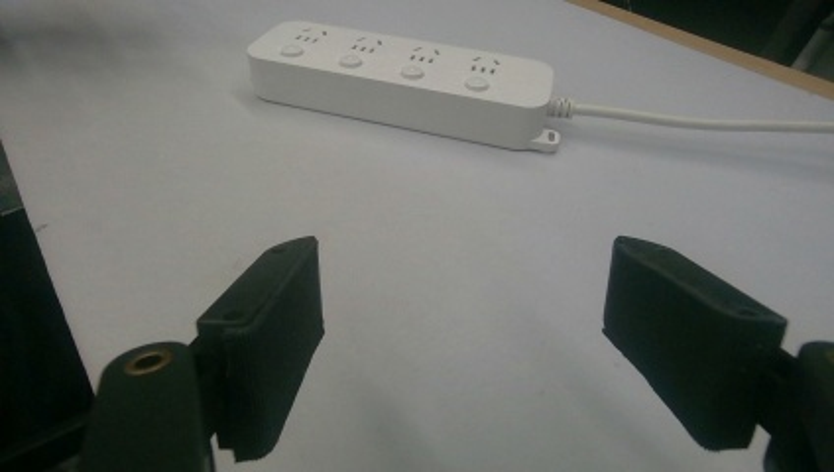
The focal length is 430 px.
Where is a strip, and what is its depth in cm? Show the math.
Location: (398, 81)
Endpoints: (249, 58), (545, 108)
Size in the image = sqrt((545 - 249)^2 + (108 - 58)^2) = 300 px
Actual size ≈ 19.2 cm
Distance from the camera = focal length * actual size / size in the image = 430 * 19.2 / 300 = 27.5 cm
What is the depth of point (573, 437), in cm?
15.3
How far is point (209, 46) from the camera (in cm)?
35.3
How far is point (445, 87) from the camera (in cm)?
26.1
